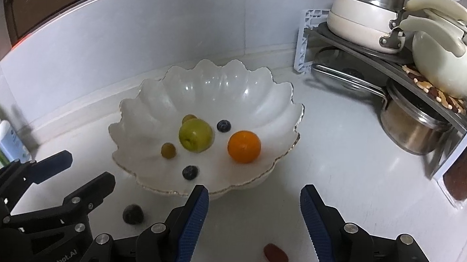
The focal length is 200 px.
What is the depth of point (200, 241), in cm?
20.8
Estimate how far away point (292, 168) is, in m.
0.287
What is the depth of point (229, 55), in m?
0.436
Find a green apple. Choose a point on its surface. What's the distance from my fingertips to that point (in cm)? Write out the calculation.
Where the fingertips would meet: pixel (255, 189), depth ≈ 12.9 cm
Green apple: pixel (196, 135), depth ≈ 26.6 cm
Forward = object depth - fingertip depth = 26.6 - 12.9 = 13.7 cm
Right of the fingertips ≈ -7.9 cm
Down from the fingertips ≈ -3.4 cm
Straight-line distance = √(forward² + right² + down²) = √(13.7² + (-7.9)² + (-3.4)²) = 16.2 cm
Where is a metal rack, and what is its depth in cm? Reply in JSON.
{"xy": [399, 66], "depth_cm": 28.3}
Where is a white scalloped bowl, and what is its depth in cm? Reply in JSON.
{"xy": [143, 119], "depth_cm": 30.7}
